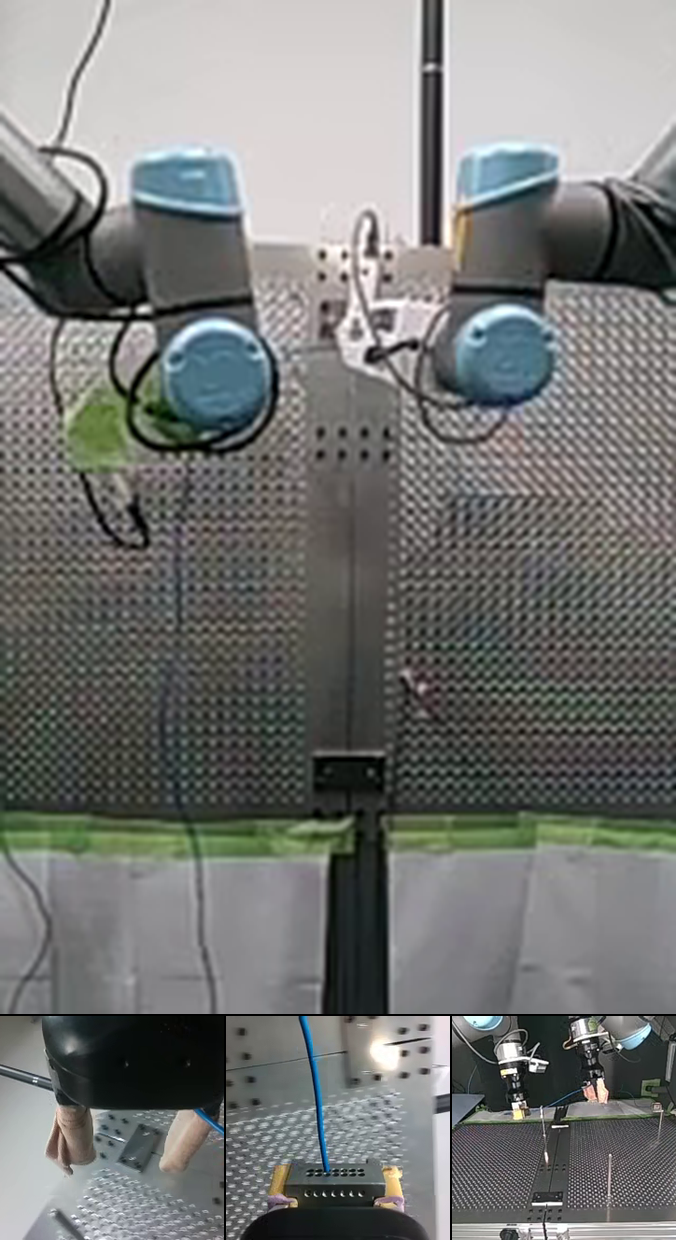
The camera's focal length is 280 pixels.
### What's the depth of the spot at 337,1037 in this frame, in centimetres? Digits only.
38.1

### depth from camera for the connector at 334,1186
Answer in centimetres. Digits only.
11.0

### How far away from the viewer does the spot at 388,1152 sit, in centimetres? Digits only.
43.6

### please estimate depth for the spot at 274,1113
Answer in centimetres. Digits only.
39.3

